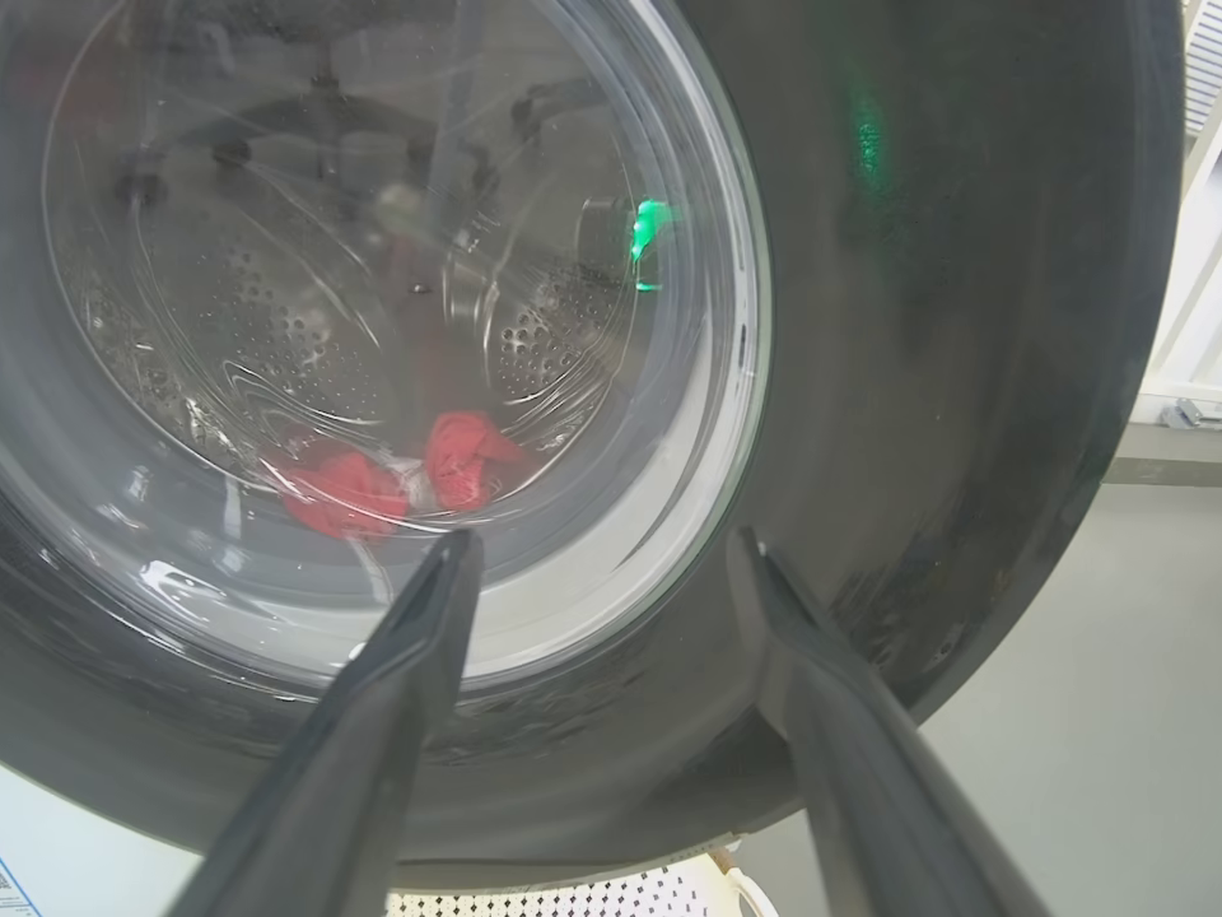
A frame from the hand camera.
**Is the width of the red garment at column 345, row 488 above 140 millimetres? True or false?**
False

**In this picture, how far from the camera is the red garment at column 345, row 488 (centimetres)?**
37.0 centimetres

